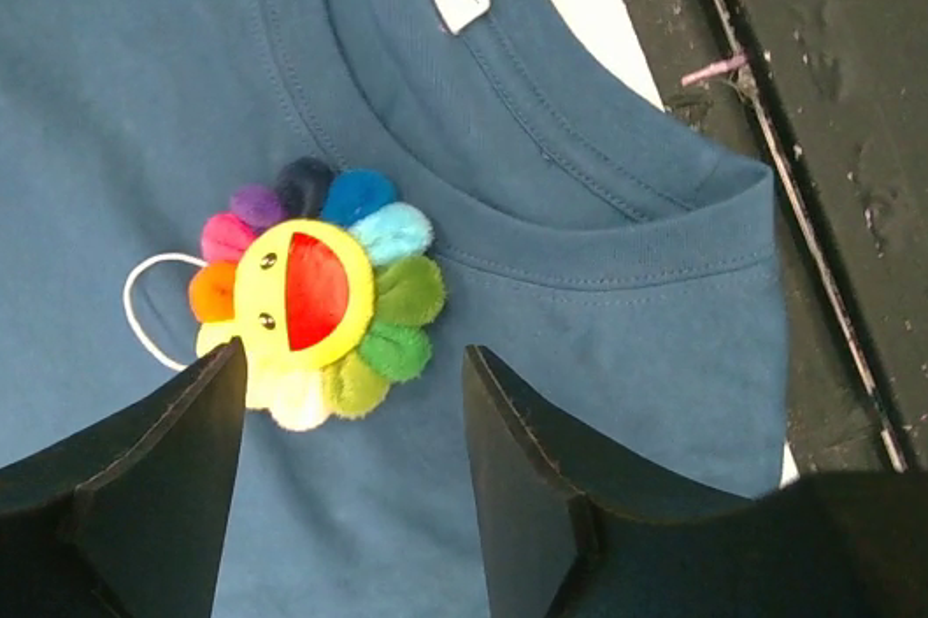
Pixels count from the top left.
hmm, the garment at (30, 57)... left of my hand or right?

left

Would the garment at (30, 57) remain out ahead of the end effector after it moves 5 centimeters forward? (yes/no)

yes

